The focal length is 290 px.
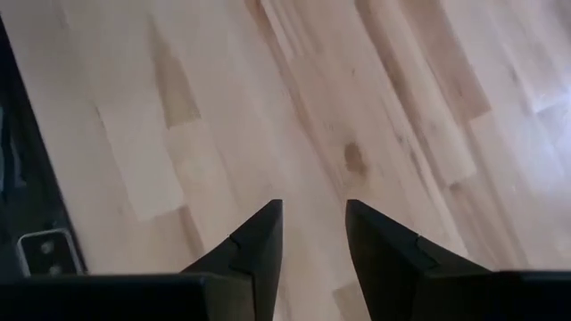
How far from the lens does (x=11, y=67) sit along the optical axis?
25.0 cm

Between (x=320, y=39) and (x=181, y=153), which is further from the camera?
(x=320, y=39)

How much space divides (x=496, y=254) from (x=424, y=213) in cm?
8.0

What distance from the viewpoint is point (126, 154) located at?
0.823ft

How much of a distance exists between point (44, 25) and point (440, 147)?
0.381 metres

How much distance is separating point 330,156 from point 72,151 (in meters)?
0.225

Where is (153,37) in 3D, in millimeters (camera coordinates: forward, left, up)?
(265, 127, 115)

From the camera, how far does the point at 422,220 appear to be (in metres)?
0.267

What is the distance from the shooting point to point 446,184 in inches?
10.76

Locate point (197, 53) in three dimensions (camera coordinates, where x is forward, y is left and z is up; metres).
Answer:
(0.267, 0.086, 0.100)

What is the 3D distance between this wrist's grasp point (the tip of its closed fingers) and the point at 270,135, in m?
0.163

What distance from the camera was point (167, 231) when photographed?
0.808 ft

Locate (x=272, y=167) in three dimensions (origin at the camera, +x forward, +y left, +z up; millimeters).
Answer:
(261, 16, -5)

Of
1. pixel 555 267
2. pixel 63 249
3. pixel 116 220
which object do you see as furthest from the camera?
pixel 555 267

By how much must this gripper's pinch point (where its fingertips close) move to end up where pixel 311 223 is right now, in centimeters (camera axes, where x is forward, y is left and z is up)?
(14.9, -0.9, -3.7)

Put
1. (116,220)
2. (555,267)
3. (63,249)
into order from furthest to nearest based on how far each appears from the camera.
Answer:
(555,267) > (116,220) > (63,249)

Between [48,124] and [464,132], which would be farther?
[464,132]

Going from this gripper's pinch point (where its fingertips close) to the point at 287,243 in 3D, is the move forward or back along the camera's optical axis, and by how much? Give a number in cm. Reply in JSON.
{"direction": "forward", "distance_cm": 14.5}

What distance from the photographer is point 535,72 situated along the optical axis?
29.6 centimetres

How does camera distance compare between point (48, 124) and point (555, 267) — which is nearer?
point (48, 124)

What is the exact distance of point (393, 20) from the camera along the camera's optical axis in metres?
0.289

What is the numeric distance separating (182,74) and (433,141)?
0.244 metres

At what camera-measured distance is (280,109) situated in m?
0.268

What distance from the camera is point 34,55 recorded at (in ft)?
0.832

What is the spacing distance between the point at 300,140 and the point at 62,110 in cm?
21.0

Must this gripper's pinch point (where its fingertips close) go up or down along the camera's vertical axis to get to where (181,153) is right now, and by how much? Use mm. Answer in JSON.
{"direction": "up", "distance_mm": 25}

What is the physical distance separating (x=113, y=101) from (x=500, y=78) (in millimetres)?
373
